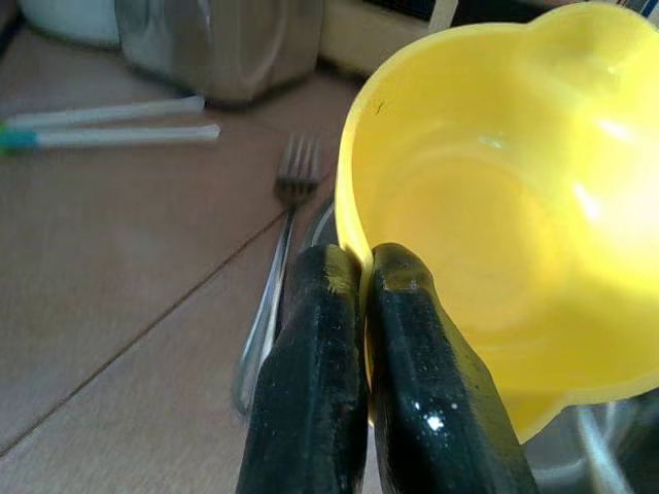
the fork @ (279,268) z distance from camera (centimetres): 19.4
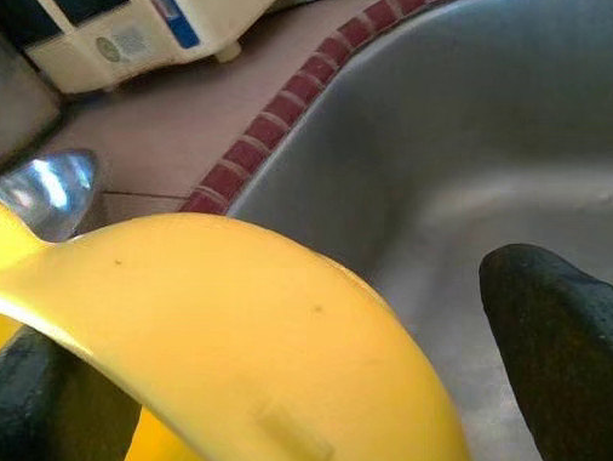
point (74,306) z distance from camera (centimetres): 6.2
